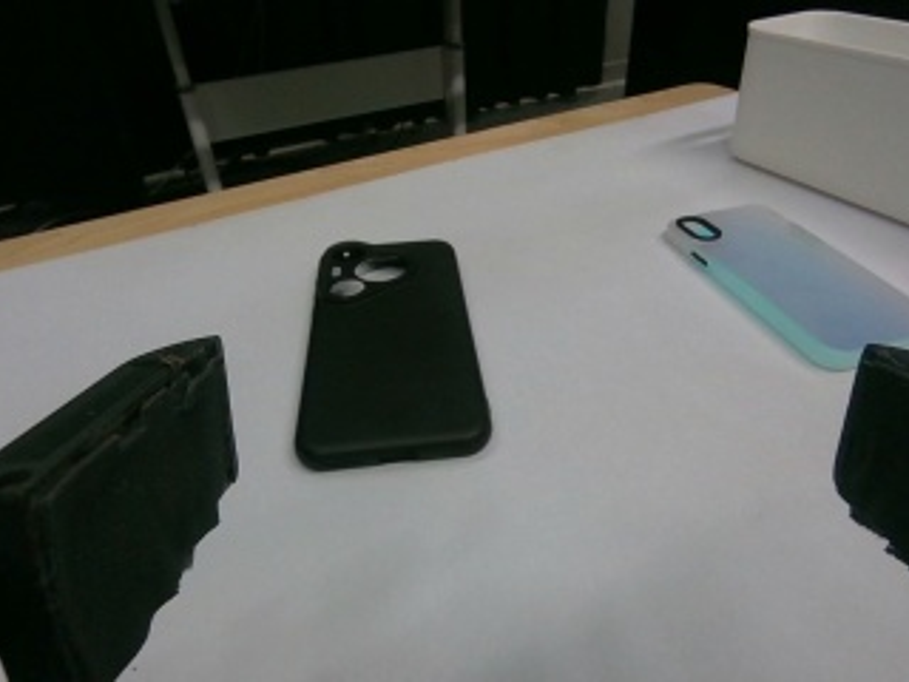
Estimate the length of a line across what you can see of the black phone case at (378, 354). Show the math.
Physical span ≈ 7.5 cm
Edge pixels: (308, 357), (475, 352)
Span in pixels = sqrt((475 - 308)^2 + (357 - 352)^2) = 167 px
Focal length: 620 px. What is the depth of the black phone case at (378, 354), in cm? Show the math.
Depth = focal length * physical span / span in pixels = 620 * 7.5 / 167 = 27.8 cm
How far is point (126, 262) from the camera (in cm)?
36.9
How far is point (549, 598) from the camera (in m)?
0.196
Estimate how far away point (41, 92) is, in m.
1.451
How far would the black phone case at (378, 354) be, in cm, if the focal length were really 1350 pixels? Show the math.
Depth = focal length * physical span / span in pixels = 1350 * 7.5 / 167 = 60.6 cm
